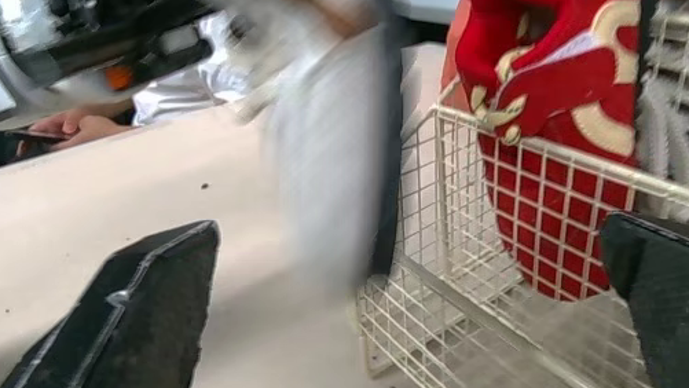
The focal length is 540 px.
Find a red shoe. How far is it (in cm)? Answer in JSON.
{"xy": [552, 108], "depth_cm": 20.4}
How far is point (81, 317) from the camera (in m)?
0.065
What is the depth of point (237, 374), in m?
0.304
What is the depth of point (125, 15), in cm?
19.0
